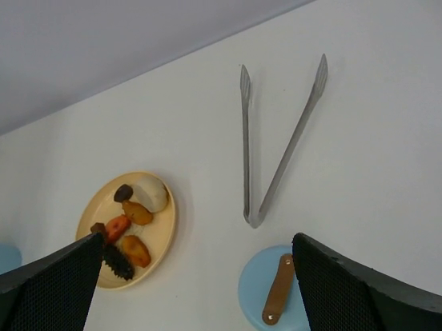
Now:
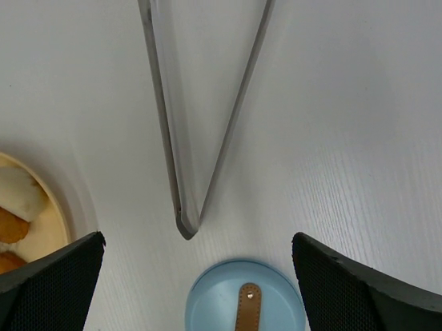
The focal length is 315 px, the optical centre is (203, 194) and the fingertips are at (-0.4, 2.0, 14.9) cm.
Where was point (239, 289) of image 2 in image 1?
[281, 257]
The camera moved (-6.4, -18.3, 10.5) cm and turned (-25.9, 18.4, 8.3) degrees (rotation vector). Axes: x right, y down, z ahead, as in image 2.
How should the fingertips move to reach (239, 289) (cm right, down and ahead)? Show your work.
Match in image 1: (281, 257)
Lens distortion: small
Corrected for the turn = (281, 257) rotated by (25.9, -18.4, -8.3) degrees = (175, 107)
Shift in y = 107 - 289 = -182 px
Pixels from centre = 107 - 194 = -87 px
Depth = (focal length * move down - pixels from centre * move ahead) / shift = (315 * (-18.3) - (-87) * 10.5) / (-182) = (-5764.5 - (-913.5)) / (-182) = -4851 / (-182) = 26.7 cm
Right of the camera = (x - centre x) * depth / focal length = (239 - 203) * 26.7 / 315 = 3.1 cm
Down from the camera = (y - centre y) * depth / focal length = (289 - 194) * 26.7 / 315 = 8.1 cm
Offset = (right, down, depth) - fingertips = (3.1, 8.1, 26.7) - (-0.4, 2.0, 14.9) = (3.5, 6.1, 11.8) cm
Would the fingertips close on that exact spot? no
